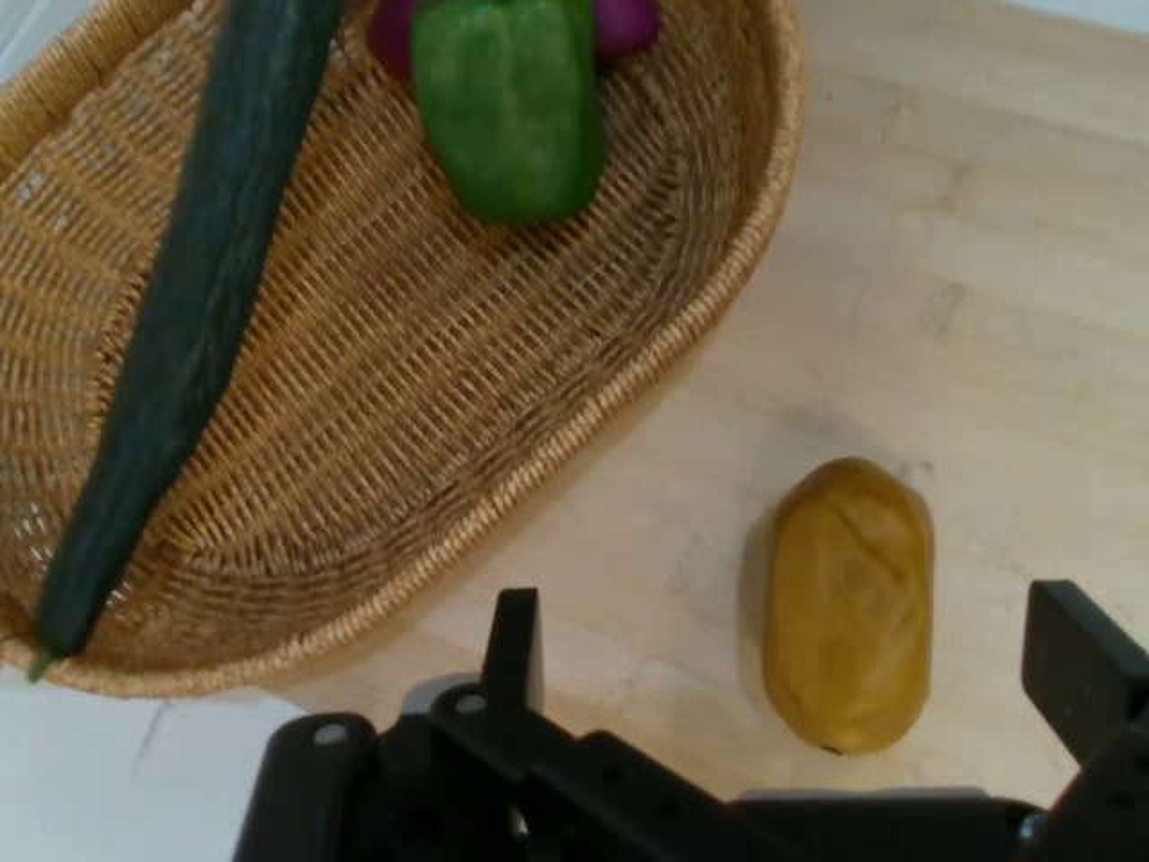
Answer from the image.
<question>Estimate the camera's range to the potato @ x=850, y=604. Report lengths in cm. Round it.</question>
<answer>32 centimeters</answer>
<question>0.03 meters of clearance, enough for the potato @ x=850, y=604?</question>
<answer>No</answer>
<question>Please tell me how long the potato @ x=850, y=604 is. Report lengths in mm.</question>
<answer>91 millimeters</answer>
